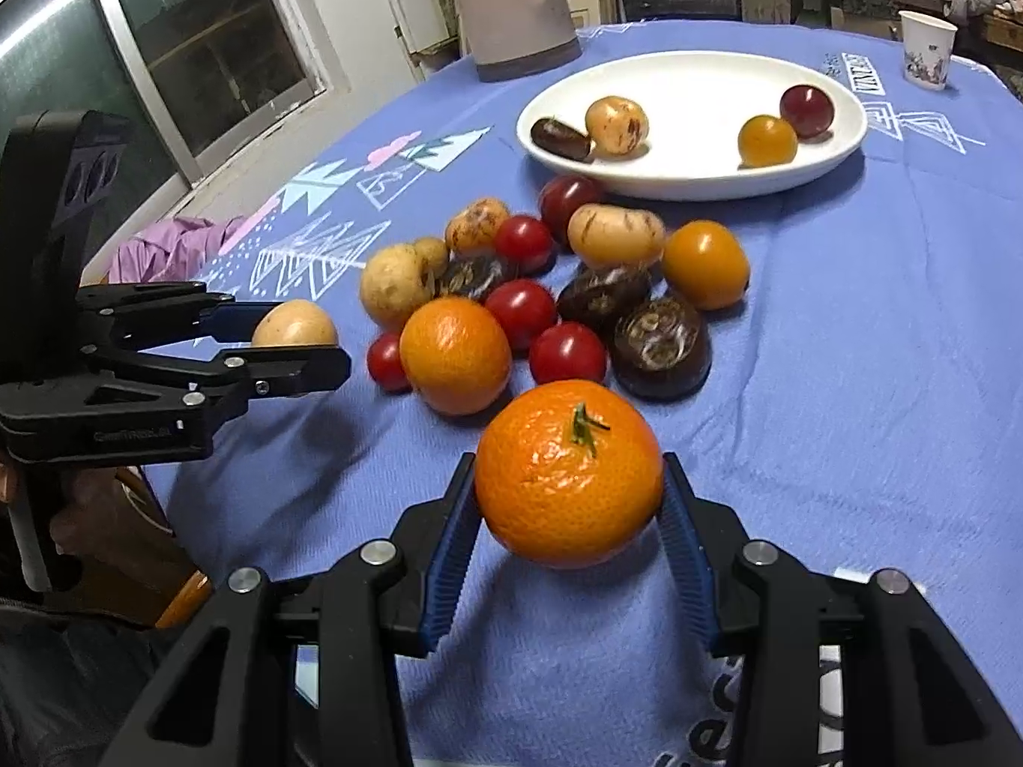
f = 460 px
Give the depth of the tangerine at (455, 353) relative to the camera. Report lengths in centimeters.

16.5

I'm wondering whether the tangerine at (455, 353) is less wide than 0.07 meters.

Yes.

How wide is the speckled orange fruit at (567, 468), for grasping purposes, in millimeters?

43

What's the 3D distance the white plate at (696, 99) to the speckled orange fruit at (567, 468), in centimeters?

37.1

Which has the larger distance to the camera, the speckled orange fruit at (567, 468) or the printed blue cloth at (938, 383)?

printed blue cloth

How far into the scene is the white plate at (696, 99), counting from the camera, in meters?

0.349

